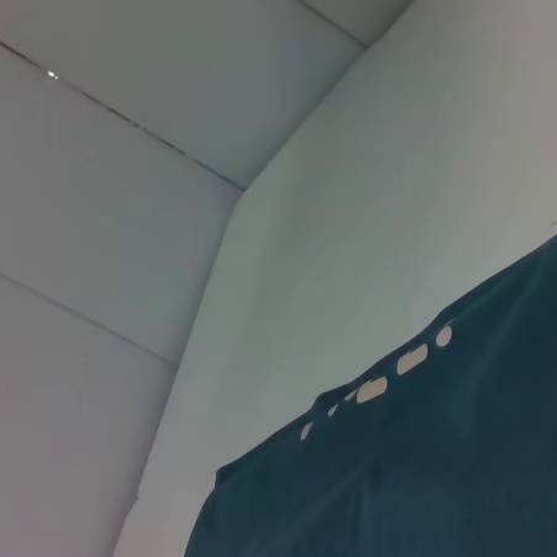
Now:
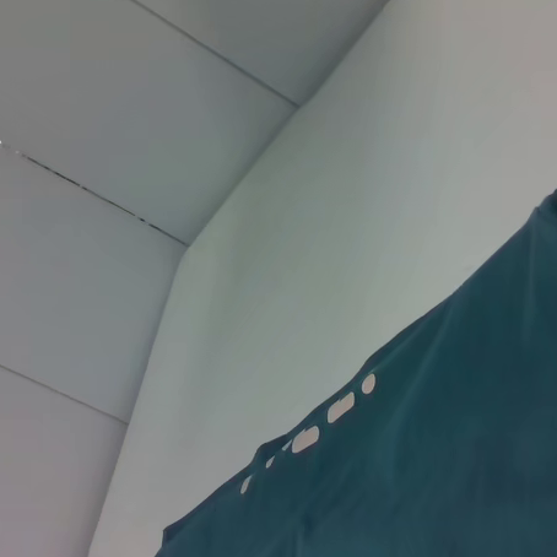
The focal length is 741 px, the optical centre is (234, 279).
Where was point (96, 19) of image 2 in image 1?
out of view
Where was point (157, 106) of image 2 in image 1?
[218, 43]
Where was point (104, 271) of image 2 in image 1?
[158, 213]
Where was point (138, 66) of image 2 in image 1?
[200, 1]
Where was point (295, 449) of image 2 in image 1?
[360, 399]
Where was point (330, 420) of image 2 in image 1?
[400, 371]
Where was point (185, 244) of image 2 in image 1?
[242, 188]
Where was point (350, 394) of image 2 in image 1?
[422, 346]
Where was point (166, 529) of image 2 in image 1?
[219, 470]
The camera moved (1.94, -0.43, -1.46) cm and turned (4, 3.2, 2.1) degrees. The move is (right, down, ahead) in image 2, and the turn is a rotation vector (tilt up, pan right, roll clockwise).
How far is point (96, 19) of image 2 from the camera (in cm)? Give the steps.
Match in image 1: out of view, so can't triangulate
Depth by eye ≈ 104.1 cm
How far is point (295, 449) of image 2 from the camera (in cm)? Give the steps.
Match in image 1: (360, 399)
Lens distortion: small
With the camera's turn undone = (360, 399) rotated by (-4, -3.2, -2.1) degrees = (324, 448)
Parallax in x = 324 - 295 = 29 px
Pixels from centre = 324 - 234 = 90 px
Depth = (focal length · move right - pixels from centre · move ahead) / parallax = (741 · 1.94 - 90 · (-1.46)) / 29 = (1437.54 - (-131.4)) / 29 = 1568.94 / 29 = 54.1 cm
